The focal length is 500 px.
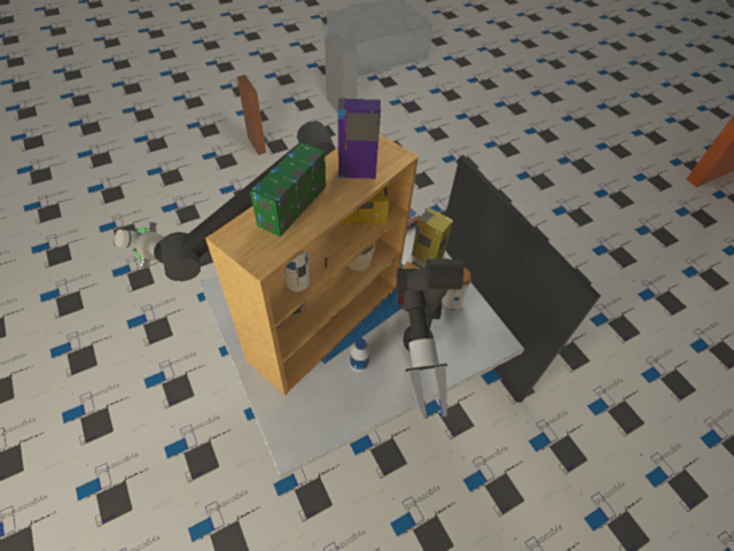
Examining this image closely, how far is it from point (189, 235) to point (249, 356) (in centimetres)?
36.5

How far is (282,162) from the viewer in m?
0.982

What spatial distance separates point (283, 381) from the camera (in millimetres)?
1284

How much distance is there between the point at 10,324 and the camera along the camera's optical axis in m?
2.125

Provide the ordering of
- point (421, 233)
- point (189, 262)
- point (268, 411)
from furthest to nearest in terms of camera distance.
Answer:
1. point (421, 233)
2. point (268, 411)
3. point (189, 262)

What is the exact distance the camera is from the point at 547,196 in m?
2.747

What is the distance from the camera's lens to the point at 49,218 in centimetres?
249.3

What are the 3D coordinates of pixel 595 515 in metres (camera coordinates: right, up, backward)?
(0.816, -0.857, -1.766)

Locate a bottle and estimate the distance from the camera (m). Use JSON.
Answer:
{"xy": [359, 355], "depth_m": 1.328}

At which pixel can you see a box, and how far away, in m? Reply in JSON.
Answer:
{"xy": [289, 188], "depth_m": 0.941}

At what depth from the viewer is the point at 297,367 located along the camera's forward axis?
138.3cm

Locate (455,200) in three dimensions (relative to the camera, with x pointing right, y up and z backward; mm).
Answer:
(338, 285, -1882)

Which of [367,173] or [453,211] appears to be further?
[453,211]

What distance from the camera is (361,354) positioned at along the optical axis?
52.26 inches

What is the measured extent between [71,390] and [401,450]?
131.9 centimetres

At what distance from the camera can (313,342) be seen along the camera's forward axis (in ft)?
4.701

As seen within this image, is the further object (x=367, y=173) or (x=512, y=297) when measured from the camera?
(x=512, y=297)

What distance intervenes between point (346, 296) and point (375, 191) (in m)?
0.348

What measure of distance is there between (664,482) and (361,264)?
146.6 centimetres
